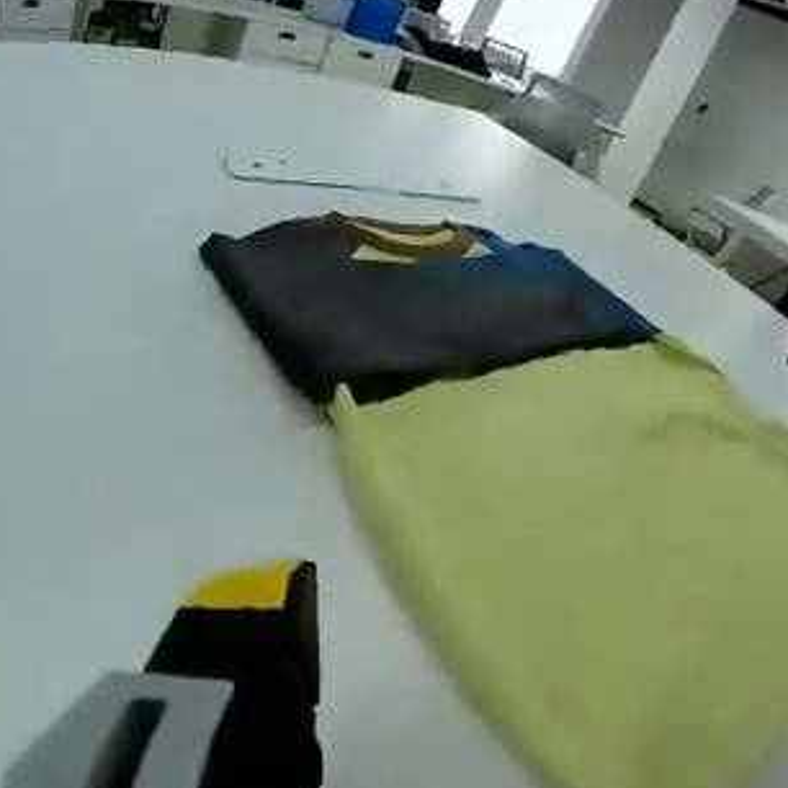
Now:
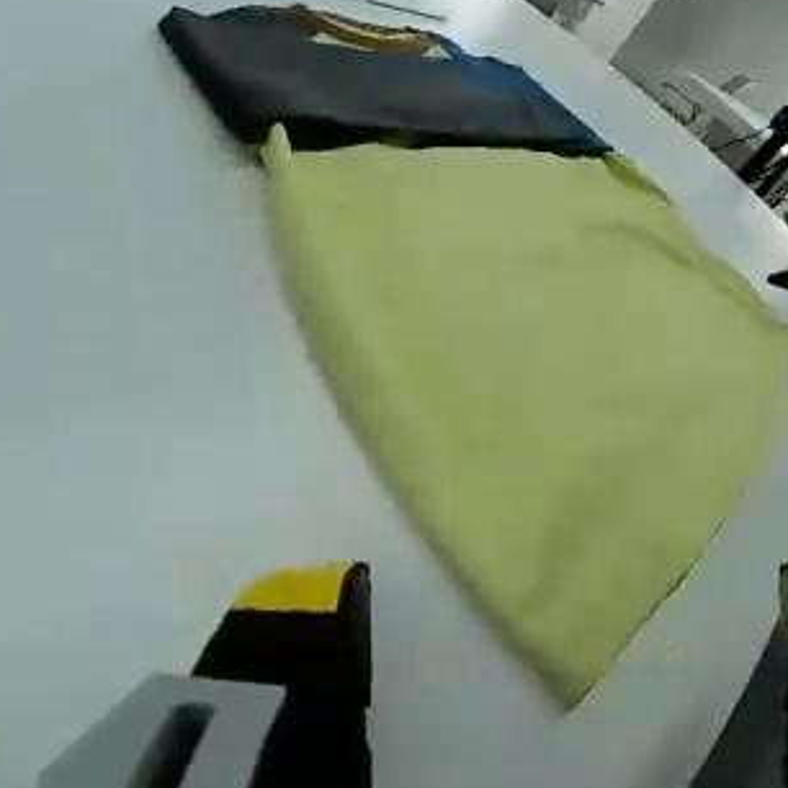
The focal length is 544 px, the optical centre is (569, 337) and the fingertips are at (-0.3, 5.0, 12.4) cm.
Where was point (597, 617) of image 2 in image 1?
out of view
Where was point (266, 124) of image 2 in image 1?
[332, 382]
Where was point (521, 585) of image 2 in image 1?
out of view
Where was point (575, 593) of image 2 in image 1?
out of view
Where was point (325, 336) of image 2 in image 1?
[410, 590]
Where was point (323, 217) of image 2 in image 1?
[401, 484]
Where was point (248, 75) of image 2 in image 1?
[306, 324]
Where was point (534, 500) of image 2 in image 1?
[621, 719]
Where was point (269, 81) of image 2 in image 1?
[327, 328]
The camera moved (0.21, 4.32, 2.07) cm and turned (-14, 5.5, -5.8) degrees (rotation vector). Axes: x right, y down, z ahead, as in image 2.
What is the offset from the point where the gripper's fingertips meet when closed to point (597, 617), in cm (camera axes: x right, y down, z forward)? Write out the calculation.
Same point in image 1: out of view, so can't triangulate
Depth by eye ≈ 14.8 cm
Right of the camera ≈ 0.9 cm
Down from the camera ≈ 8.4 cm
From the fingertips = (right, down, depth) - fingertips = (0.9, 8.4, 14.8) - (-0.3, 5.0, 12.4) = (1.2, 3.4, 2.4) cm
Between the fingers? no
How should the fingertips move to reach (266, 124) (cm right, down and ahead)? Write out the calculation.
Same point in image 1: (332, 382)
Lens distortion: too large to triangulate
Depth by eye ≈ 19.4 cm
Right of the camera ≈ -13.0 cm
Down from the camera ≈ -9.1 cm
From the fingertips = (right, down, depth) - fingertips = (-13.0, -9.1, 19.4) - (-0.3, 5.0, 12.4) = (-12.7, -14.1, 7.0) cm
Between the fingers? no
